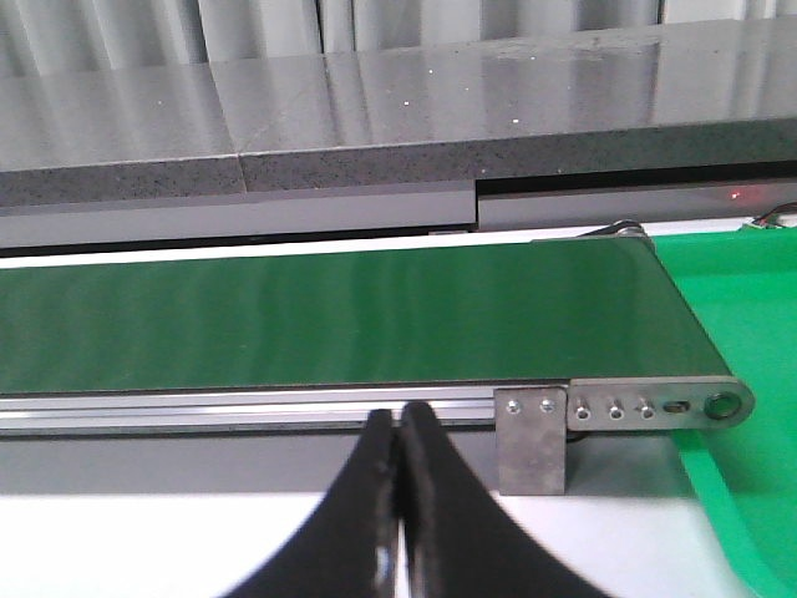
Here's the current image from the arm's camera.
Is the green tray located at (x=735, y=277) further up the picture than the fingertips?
Yes.
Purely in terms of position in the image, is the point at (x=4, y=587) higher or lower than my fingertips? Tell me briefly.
In the image, the point at (x=4, y=587) appears lower than the fingertips.
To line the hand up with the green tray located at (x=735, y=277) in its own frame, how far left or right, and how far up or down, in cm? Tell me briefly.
It's 25.7 centimeters to the right and 8.7 centimeters down.
